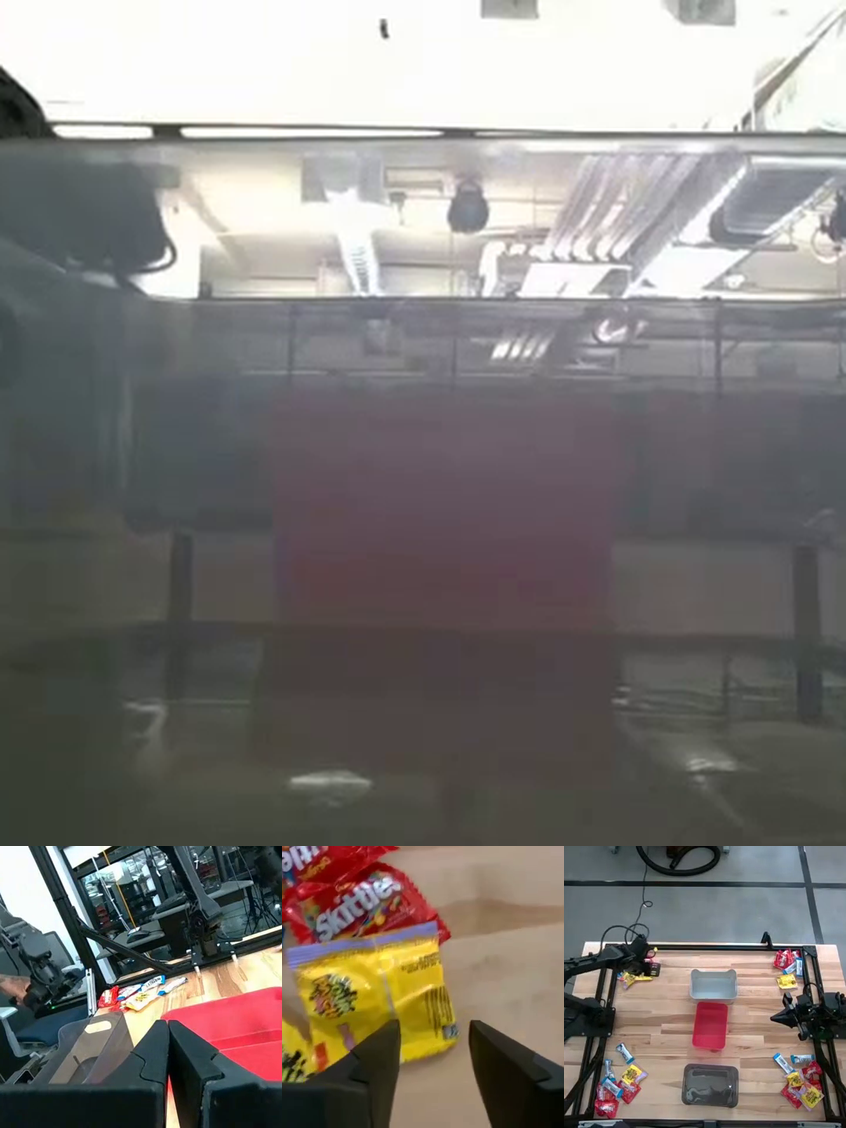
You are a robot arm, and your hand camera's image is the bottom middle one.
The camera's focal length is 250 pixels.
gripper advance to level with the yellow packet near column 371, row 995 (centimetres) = 2.8
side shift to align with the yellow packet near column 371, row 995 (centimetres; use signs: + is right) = -3.3
